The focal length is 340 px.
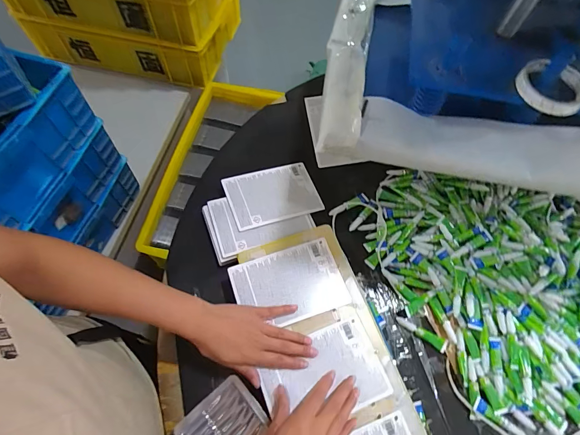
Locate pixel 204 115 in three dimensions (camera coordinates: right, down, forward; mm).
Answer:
(-258, -308, 1012)

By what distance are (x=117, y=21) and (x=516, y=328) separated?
111.3 centimetres

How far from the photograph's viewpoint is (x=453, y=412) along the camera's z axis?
0.49 metres

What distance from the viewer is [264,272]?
53.7cm

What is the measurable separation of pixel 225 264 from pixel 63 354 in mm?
294

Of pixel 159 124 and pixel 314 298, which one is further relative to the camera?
pixel 159 124

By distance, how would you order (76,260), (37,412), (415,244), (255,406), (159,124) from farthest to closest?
1. (159,124)
2. (415,244)
3. (255,406)
4. (76,260)
5. (37,412)

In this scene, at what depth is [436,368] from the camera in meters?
0.52

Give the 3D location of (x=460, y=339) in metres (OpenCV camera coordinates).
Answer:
(0.267, 0.190, 0.524)

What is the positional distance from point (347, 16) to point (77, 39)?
2.619ft

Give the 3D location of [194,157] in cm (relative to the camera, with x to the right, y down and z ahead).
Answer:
(-27.0, -17.0, 94.8)

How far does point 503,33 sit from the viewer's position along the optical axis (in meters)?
0.51

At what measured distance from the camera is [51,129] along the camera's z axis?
542mm

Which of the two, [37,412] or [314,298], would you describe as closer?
[37,412]

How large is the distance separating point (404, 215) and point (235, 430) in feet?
1.44

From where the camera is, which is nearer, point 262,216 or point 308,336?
point 308,336

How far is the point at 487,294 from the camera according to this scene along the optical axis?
0.54m

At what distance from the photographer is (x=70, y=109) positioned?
569mm

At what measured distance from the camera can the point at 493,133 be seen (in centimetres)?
50.6

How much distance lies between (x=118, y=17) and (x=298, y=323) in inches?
35.34

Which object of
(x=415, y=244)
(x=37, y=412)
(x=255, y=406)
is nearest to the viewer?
(x=37, y=412)

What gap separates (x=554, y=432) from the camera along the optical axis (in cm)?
48.1

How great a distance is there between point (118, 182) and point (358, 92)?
0.55 metres
